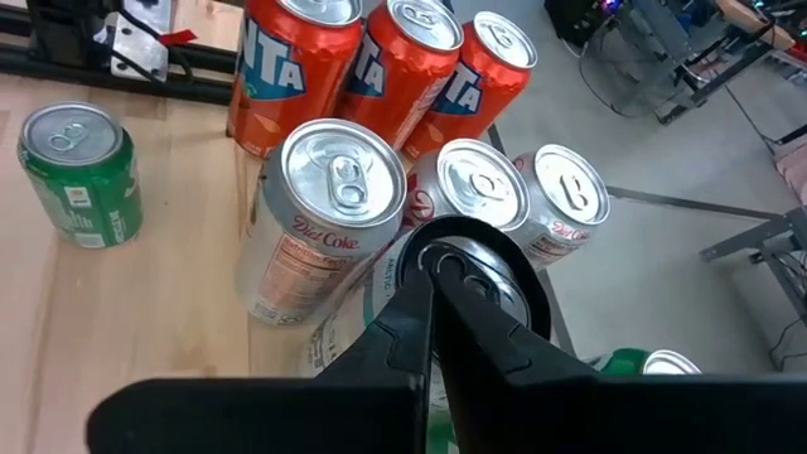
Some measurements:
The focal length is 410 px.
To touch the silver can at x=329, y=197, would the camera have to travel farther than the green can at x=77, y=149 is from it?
no
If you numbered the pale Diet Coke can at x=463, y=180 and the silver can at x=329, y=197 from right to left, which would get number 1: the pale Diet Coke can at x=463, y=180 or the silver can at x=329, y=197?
the pale Diet Coke can
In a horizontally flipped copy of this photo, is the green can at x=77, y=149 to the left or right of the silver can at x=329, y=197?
right
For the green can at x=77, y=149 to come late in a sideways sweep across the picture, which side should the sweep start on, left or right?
right
